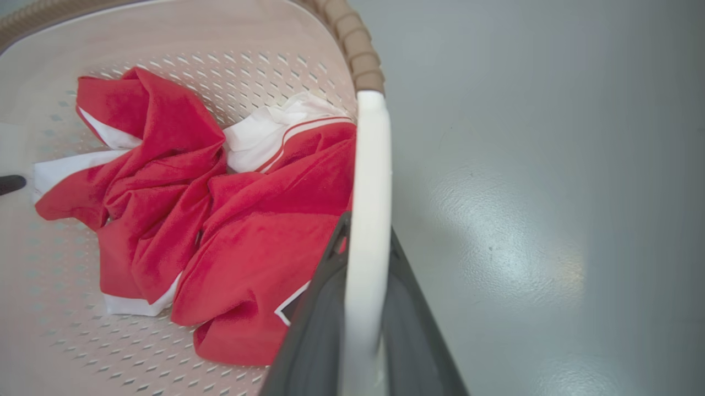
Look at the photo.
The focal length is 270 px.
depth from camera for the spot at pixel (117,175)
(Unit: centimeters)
about 20.1 cm

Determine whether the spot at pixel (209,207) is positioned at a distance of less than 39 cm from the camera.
yes

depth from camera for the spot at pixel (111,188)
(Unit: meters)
about 0.199 m

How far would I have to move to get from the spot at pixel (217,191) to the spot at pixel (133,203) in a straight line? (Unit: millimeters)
about 59 mm

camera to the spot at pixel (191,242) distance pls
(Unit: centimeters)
about 21.1 cm

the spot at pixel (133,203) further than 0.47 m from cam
no

